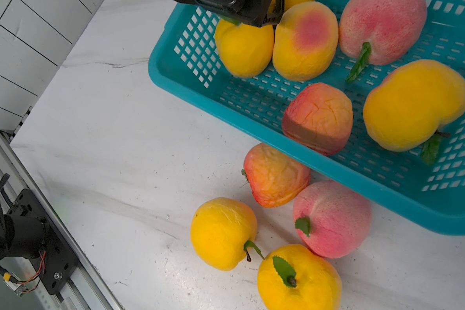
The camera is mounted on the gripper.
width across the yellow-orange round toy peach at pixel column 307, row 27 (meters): 0.070
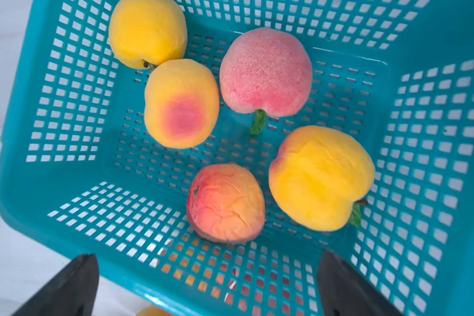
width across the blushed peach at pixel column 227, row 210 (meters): 0.068
